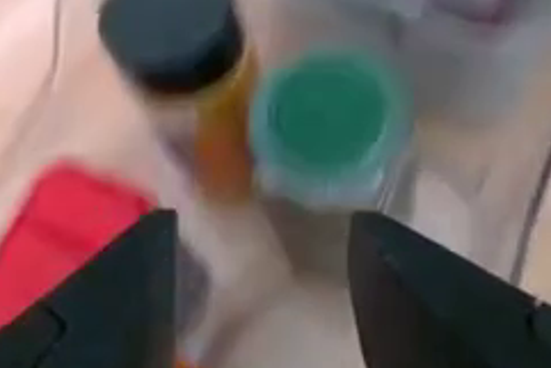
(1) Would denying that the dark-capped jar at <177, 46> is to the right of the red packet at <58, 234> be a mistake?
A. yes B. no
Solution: A. yes
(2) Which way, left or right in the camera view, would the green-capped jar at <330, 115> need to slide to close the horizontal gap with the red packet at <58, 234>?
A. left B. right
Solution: A. left
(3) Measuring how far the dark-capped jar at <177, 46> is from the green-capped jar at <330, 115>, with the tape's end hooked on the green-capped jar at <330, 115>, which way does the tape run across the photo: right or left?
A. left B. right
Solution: A. left
